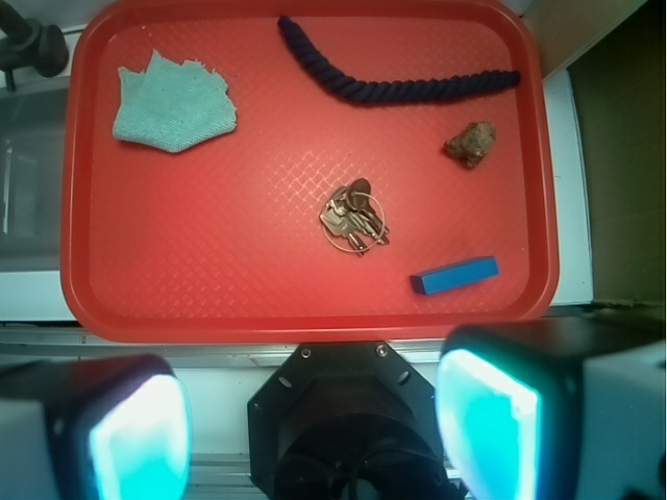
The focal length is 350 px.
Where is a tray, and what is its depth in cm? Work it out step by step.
Pixel: (208, 282)
Edges: (65, 171), (550, 171)
Apparent span = 550 − 65 = 485 px
Actual span ≈ 41.5 cm
Depth = focal length × actual span / apparent span = 350 × 41.5 / 485 = 29.9 cm
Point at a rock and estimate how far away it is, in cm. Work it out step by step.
Pixel: (472, 144)
Edges: (461, 131), (486, 155)
Apparent span = √((486 − 461)² + (155 − 131)²) = 35 px
Actual span ≈ 2.8 cm
Depth = focal length × actual span / apparent span = 350 × 2.8 / 35 = 28.0 cm
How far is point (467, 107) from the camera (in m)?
0.30
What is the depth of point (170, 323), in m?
0.28
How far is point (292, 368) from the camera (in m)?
0.26
